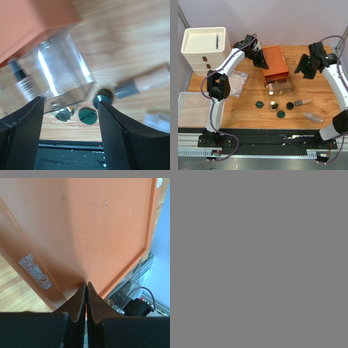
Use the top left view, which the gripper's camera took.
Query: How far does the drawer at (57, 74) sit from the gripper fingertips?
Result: It's 10 in.
